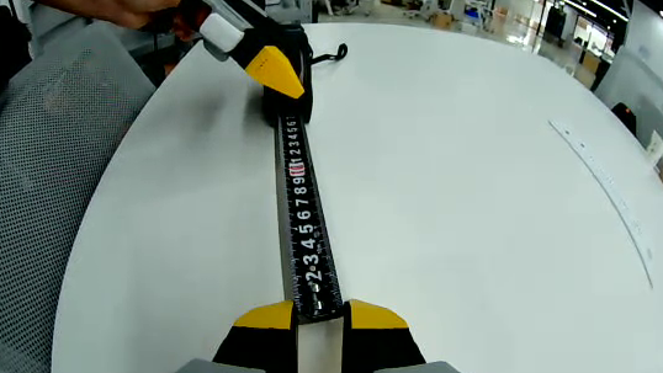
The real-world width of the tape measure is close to 0.024 metres.
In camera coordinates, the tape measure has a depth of 0.126 metres.
